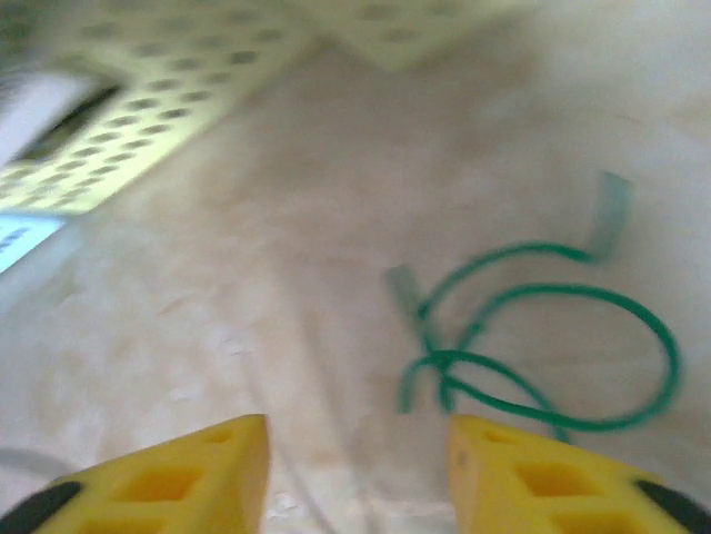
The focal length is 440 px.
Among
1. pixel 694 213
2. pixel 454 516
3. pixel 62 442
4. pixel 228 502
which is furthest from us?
pixel 62 442

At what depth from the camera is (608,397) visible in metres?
0.13

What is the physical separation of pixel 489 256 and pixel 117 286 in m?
0.22

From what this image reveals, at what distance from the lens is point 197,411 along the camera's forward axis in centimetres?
22.0

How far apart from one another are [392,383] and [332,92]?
117mm

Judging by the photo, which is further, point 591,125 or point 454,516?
point 454,516

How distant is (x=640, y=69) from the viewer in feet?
0.40

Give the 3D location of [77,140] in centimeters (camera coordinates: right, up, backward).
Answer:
(-11.8, 5.5, -18.3)

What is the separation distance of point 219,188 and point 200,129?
1.18 inches

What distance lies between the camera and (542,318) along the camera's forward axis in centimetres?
13.7

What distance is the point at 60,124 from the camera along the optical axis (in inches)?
6.36

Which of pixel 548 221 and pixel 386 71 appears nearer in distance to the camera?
pixel 548 221

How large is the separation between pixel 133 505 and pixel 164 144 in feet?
0.62

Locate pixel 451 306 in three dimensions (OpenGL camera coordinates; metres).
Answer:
(0.033, -0.012, -0.152)

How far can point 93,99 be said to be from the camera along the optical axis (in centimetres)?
15.5

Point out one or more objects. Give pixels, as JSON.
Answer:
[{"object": "green cable", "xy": [533, 356]}]

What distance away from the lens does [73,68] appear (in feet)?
0.44

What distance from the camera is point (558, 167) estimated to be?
13.4 centimetres
